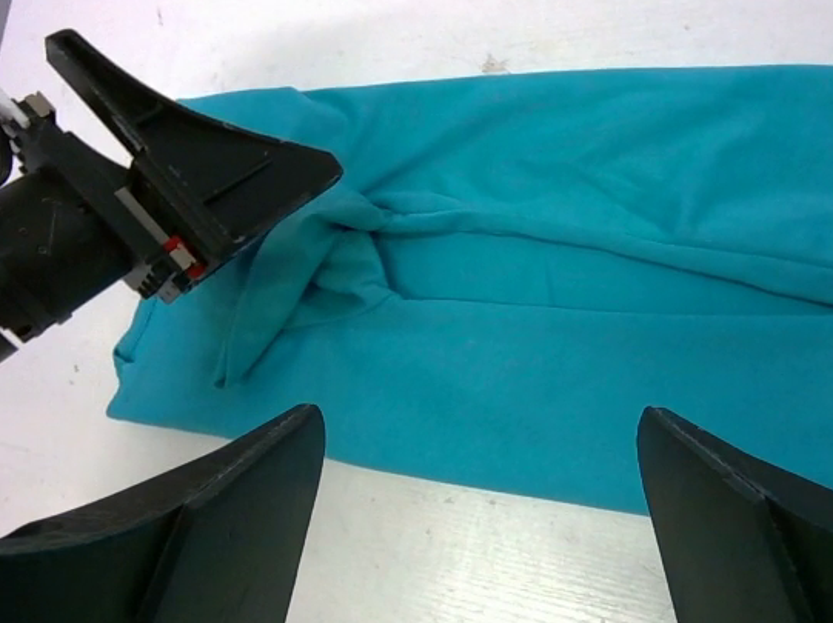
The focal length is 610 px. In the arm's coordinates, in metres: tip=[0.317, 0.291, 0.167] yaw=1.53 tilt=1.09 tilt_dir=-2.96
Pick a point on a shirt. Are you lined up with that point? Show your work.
Shirt: at (636, 229)
Where the gripper would land if lowered straight down: (598, 428)
Offset right in the image ~ 0.023 m
Offset up in the image ~ 0.098 m
Image right, in the arm's axes = (cos(yaw), sin(yaw)) = (cos(1.53), sin(1.53)) = (0.041, 0.999)
Image up, in the arm's axes = (-sin(yaw), cos(yaw)) = (-0.999, 0.041)
Move = offset right * image right + offset up * image up = 0.023 * (0.041, 0.999) + 0.098 * (-0.999, 0.041) = (-0.097, 0.027) m
Target = tip + move = (0.317, 0.291) + (-0.097, 0.027) = (0.220, 0.318) m
Distance to move = sqrt((-0.097)**2 + 0.027**2) = 0.101 m
Lined up (within 0.02 m)? 0.101 >= 0.02, so no
